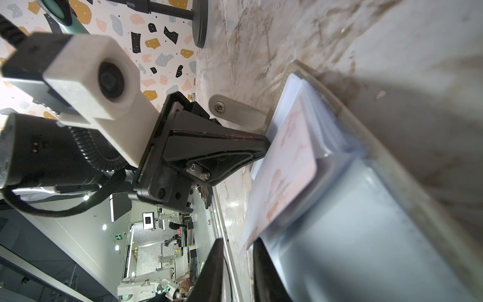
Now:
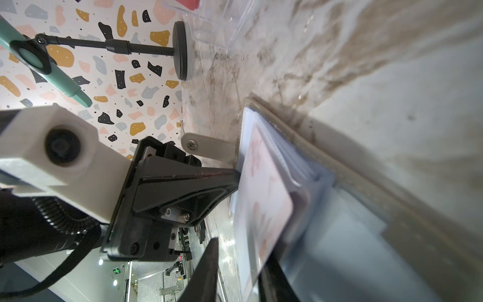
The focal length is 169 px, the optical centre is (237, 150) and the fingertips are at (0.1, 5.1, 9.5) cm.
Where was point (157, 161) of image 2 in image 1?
[187, 117]
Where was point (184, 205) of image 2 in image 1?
[207, 164]
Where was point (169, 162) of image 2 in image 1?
[200, 119]
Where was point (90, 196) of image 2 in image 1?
[125, 138]
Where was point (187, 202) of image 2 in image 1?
[210, 162]
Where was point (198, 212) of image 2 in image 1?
[219, 173]
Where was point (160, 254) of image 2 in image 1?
[180, 203]
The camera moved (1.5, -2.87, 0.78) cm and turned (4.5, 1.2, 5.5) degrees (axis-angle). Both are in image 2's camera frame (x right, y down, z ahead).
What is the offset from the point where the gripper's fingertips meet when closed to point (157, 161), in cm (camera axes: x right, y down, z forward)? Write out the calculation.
Match in image 1: (187, 117)
Lens distortion: small, but non-square pixels can throw off triangulation
Estimated depth ≈ 14.0 cm
Right of the camera = (x - centre x) · depth / focal length = (157 - 237) · 14.0 / 169 = -6.6 cm
Down from the camera = (y - centre y) · depth / focal length = (161 - 150) · 14.0 / 169 = 0.9 cm
From the fingertips = (right, down, depth) - fingertips = (-6.6, 0.9, 14.0) - (0.1, 5.1, 9.5) = (-6.7, -4.2, 4.5) cm
If I closed now, would that point be between the fingertips? no
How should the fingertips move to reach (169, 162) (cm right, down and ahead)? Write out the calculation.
Match in image 1: (200, 119)
Lens distortion: small, but non-square pixels can throw off triangulation
Estimated depth ≈ 13.7 cm
Right of the camera = (x - centre x) · depth / focal length = (169 - 237) · 13.7 / 169 = -5.5 cm
Down from the camera = (y - centre y) · depth / focal length = (162 - 150) · 13.7 / 169 = 1.0 cm
From the fingertips = (right, down, depth) - fingertips = (-5.5, 1.0, 13.7) - (0.1, 5.1, 9.5) = (-5.6, -4.1, 4.2) cm
If I closed now, would that point be between the fingertips? no
